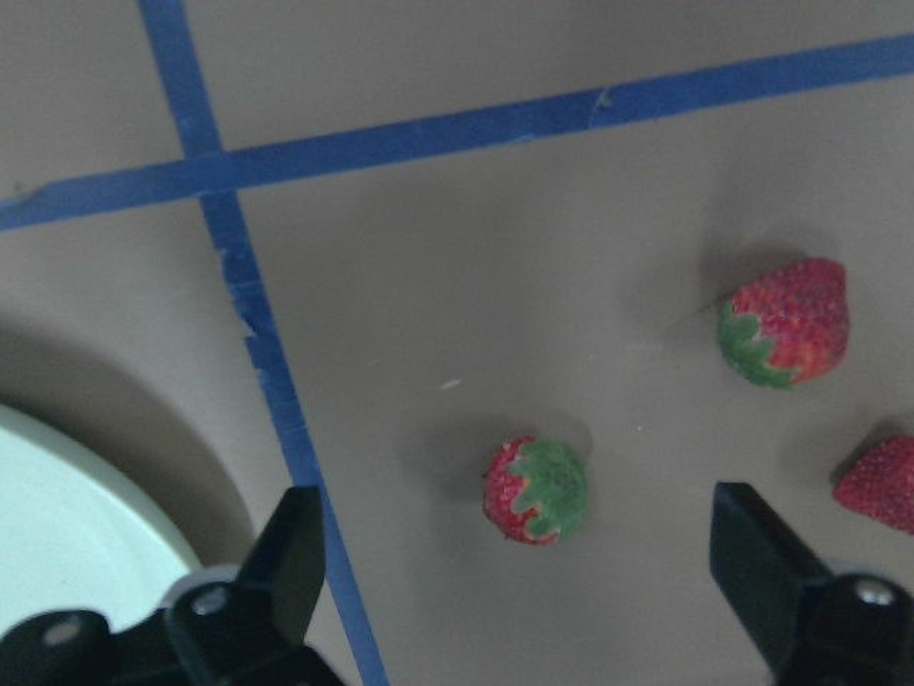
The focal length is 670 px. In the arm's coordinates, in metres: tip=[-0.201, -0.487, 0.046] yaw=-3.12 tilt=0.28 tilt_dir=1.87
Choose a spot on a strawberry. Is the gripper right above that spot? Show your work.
Strawberry: pixel (781, 325)
Going straight down, the gripper lands at: (496, 397)
Offset right in the image ≈ 0.071 m
Offset up in the image ≈ 0.031 m
Image right, in the arm's axes = (cos(yaw), sin(yaw)) = (cos(-3.12), sin(-3.12)) = (-1.000, -0.022)
Image up, in the arm's axes = (-sin(yaw), cos(yaw)) = (0.022, -1.000)
Move = offset right × image right + offset up × image up = 0.071 × (-1.000, -0.022) + 0.031 × (0.022, -1.000) = (-0.070, -0.033) m
Goal = tip + move = (-0.201, -0.487) + (-0.070, -0.033) = (-0.271, -0.520) m
Length of the move = √((-0.070)² + (-0.033)²) = 0.077 m
Lined up (within 0.02 m)? 0.077 ≥ 0.02, so no
